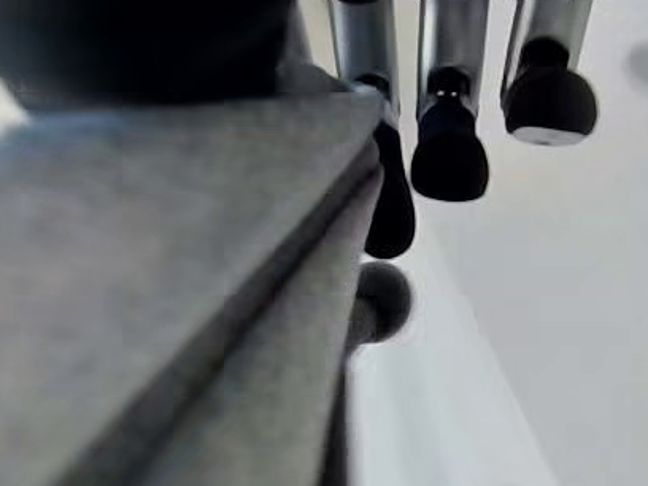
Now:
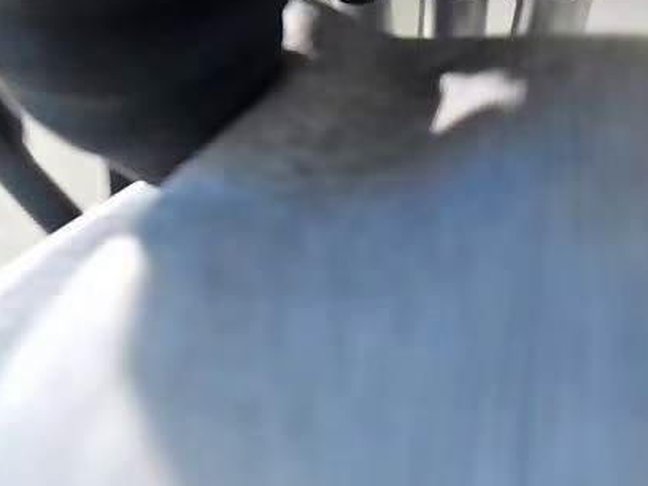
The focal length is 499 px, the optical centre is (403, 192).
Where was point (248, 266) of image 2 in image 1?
out of view
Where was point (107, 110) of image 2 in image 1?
on the gripper
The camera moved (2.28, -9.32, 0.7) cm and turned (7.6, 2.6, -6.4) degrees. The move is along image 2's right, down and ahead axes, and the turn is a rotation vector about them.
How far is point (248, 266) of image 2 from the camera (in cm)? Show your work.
Match in image 1: out of view, so can't triangulate
Depth ≈ 8.0 cm
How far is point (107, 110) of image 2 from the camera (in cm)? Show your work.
Match in image 1: it moves with the camera, so can't triangulate
Depth ≈ 7.3 cm
